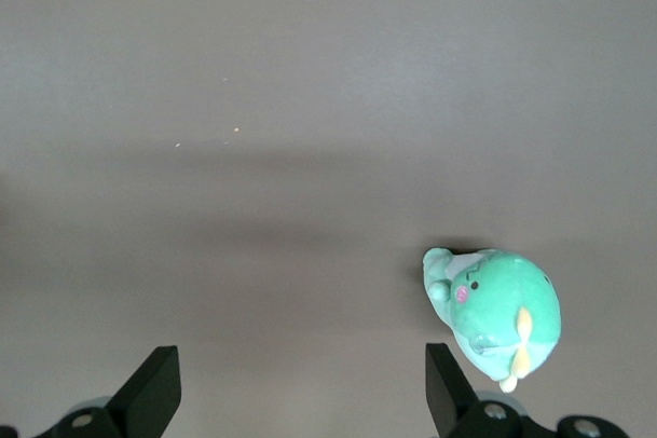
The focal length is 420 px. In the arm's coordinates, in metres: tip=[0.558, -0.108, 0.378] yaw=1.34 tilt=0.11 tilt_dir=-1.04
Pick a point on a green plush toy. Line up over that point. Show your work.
Green plush toy: pixel (496, 300)
Going straight down, the gripper lands at: (343, 189)
Offset right in the picture ≈ 0.146 m
Offset up in the picture ≈ -0.074 m
Picture right, in the arm's axes = (cos(yaw), sin(yaw)) = (cos(1.34), sin(1.34)) = (0.229, 0.973)
Picture up, in the arm's axes = (-sin(yaw), cos(yaw)) = (-0.973, 0.229)
Move = offset right · picture right + offset up · picture up = 0.146 · (0.229, 0.973) + (-0.074) · (-0.973, 0.229) = (0.105, 0.125) m
Target = tip + move = (0.558, -0.108) + (0.105, 0.125) = (0.663, 0.017) m
Length of the move = √(0.105² + 0.125²) = 0.163 m
Lined up to begin with (within 0.02 m)? 0.163 ≥ 0.02, so no
